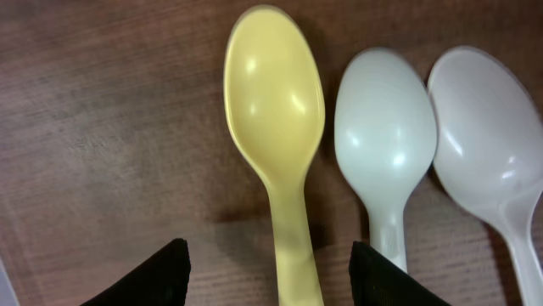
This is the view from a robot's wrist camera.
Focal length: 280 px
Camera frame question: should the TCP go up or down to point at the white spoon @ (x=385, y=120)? up
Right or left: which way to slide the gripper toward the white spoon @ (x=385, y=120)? right
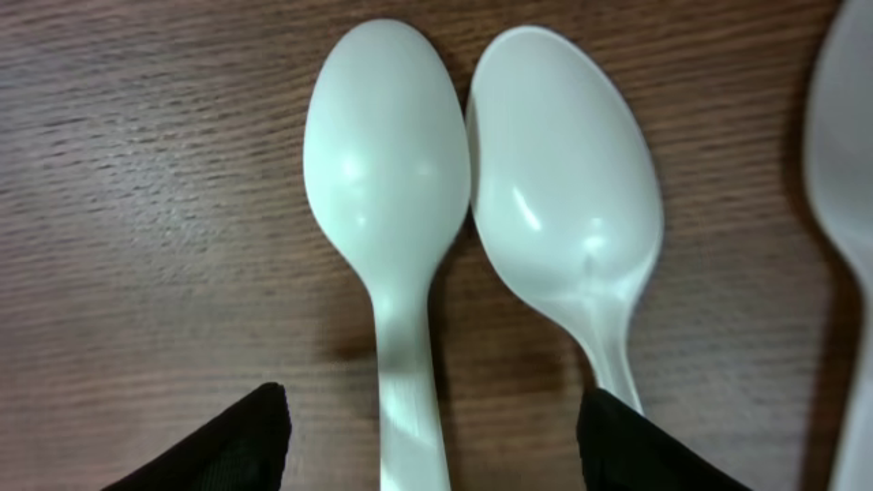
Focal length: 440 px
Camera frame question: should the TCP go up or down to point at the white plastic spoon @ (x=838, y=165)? up
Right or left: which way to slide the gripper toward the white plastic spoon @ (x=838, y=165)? right
